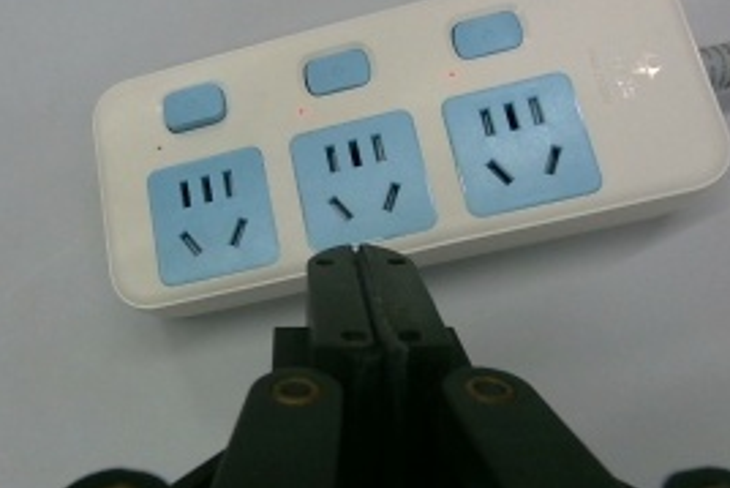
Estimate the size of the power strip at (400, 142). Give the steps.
Physical size ≈ 16.3 cm
Opposite edges: (105, 216), (700, 67)
Apparent size = √((700 - 105)² + (216 - 67)²) = 613 px
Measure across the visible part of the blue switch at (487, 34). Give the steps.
Physical size ≈ 1.8 cm
Opposite edges: (453, 43), (519, 27)
Apparent size = √((519 - 453)² + (43 - 27)²) = 68 px
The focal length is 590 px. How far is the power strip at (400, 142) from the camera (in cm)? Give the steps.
Depth = focal length · physical size / apparent size = 590 · 16.3 / 613 = 15.7 cm
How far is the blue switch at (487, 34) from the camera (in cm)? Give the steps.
Depth = focal length · physical size / apparent size = 590 · 1.8 / 68 = 15.6 cm
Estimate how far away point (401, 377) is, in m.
0.08
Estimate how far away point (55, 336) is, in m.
0.20
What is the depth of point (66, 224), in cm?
20.3
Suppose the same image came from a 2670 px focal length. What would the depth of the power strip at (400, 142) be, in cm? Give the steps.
Depth = focal length · physical size / apparent size = 2670 · 16.3 / 613 = 71.0 cm
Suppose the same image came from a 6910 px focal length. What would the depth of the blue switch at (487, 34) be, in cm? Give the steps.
Depth = focal length · physical size / apparent size = 6910 · 1.8 / 68 = 182.9 cm
